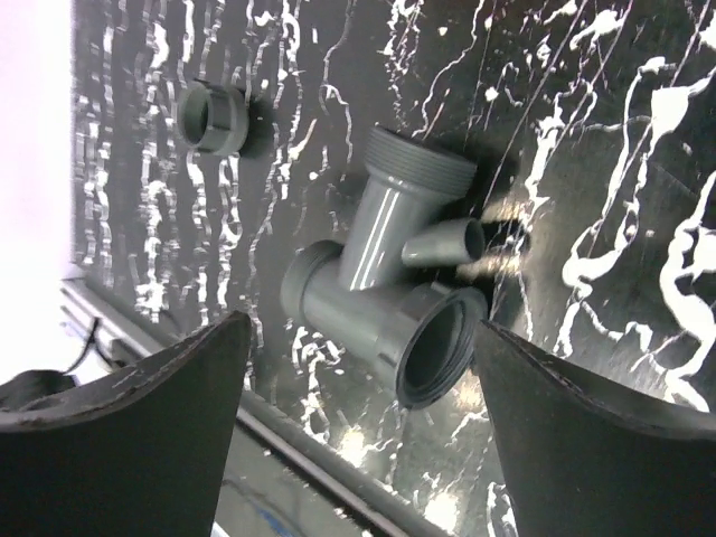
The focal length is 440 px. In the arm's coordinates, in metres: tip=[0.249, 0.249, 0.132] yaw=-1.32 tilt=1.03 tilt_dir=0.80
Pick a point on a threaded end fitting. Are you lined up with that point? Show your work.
Threaded end fitting: pixel (431, 168)
Going straight down, the gripper lands at: (485, 303)
Offset right in the image ≈ -0.010 m
Offset up in the image ≈ 0.065 m
Image right, in the arm's axes = (cos(yaw), sin(yaw)) = (cos(-1.32), sin(-1.32)) = (0.248, -0.969)
Image up, in the arm's axes = (-sin(yaw), cos(yaw)) = (0.969, 0.248)
Move = offset right × image right + offset up × image up = -0.010 × (0.248, -0.969) + 0.065 × (0.969, 0.248) = (0.061, 0.026) m
Goal = tip + move = (0.249, 0.249) + (0.061, 0.026) = (0.310, 0.275) m
Distance to move = √(0.061² + 0.026²) = 0.066 m
Lined up (within 0.02 m)? 0.066 ≥ 0.02, so no
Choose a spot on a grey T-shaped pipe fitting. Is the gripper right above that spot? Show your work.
Grey T-shaped pipe fitting: pixel (354, 293)
Going straight down, the gripper lands at: (485, 303)
Offset right in the image ≈ -0.058 m
Offset up in the image ≈ 0.004 m
Image right, in the arm's axes = (cos(yaw), sin(yaw)) = (cos(-1.32), sin(-1.32)) = (0.248, -0.969)
Image up, in the arm's axes = (-sin(yaw), cos(yaw)) = (0.969, 0.248)
Move = offset right × image right + offset up × image up = -0.058 × (0.248, -0.969) + 0.004 × (0.969, 0.248) = (-0.011, 0.057) m
Goal = tip + move = (0.249, 0.249) + (-0.011, 0.057) = (0.238, 0.306) m
Distance to move = √((-0.011)² + 0.057²) = 0.058 m
Lined up (within 0.02 m)? 0.058 ≥ 0.02, so no
